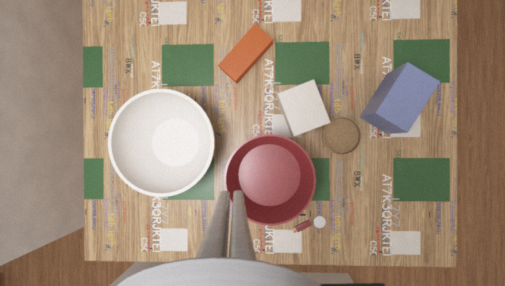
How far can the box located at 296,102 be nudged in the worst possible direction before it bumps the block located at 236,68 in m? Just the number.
0.07
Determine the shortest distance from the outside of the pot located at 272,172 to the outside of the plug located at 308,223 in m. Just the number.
0.04
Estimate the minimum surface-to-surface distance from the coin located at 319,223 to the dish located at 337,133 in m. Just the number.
0.11
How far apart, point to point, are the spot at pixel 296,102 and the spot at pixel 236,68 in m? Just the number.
0.12
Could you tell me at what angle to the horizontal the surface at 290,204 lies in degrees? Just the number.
78
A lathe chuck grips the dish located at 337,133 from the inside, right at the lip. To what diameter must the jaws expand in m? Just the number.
0.06
